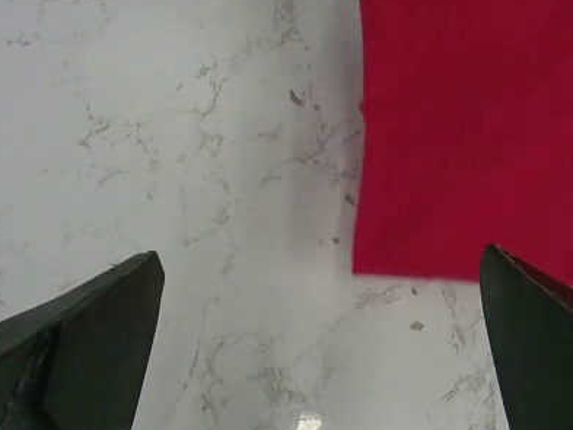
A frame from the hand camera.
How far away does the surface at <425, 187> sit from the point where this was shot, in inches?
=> 13.0 inches
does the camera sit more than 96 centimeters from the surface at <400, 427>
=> No
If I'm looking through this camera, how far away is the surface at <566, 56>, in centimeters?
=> 28.3 centimeters
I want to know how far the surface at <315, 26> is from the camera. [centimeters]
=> 45.5 centimeters
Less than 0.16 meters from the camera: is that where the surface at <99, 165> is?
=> No
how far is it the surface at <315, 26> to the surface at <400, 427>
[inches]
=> 12.2 inches
